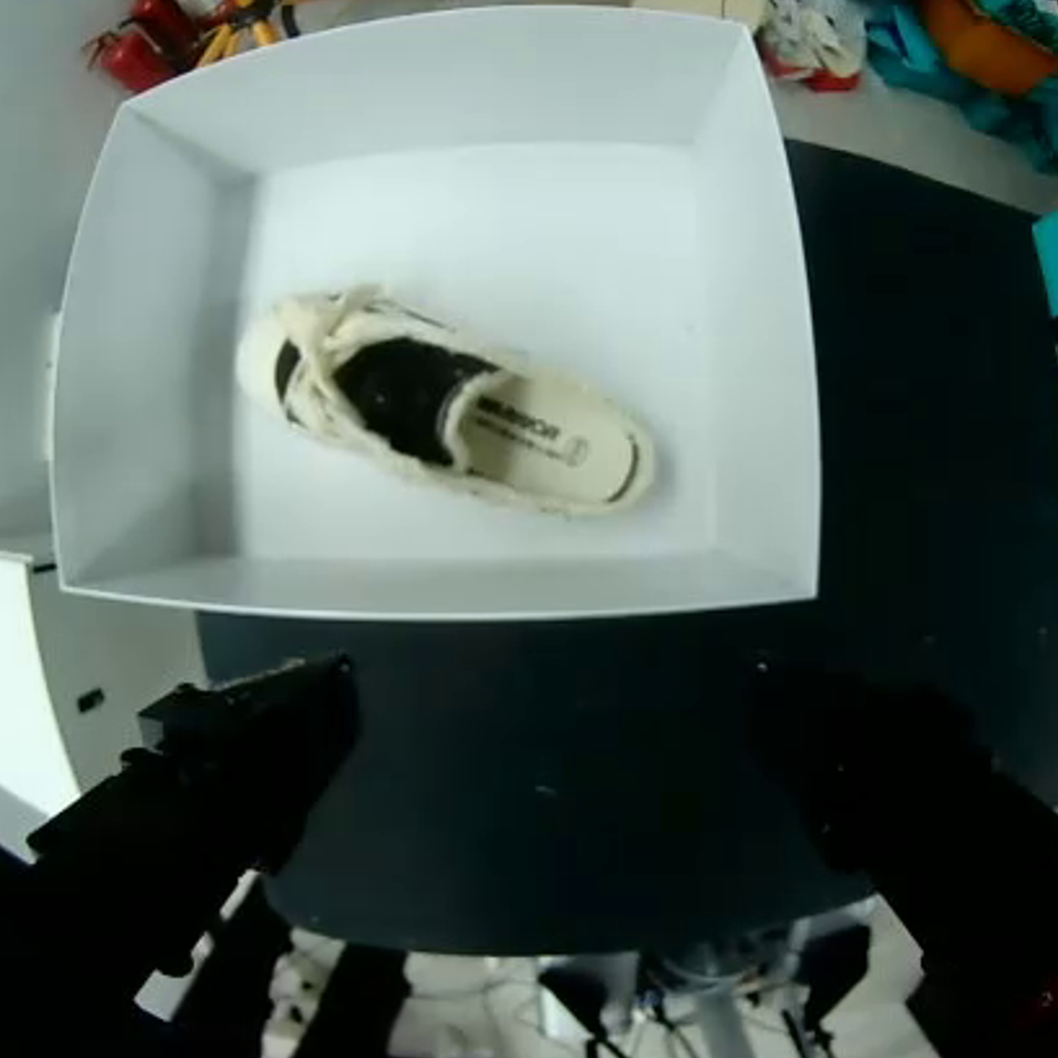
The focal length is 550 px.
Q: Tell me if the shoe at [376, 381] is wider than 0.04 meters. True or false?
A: True
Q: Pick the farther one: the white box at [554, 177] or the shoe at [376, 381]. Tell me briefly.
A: the white box
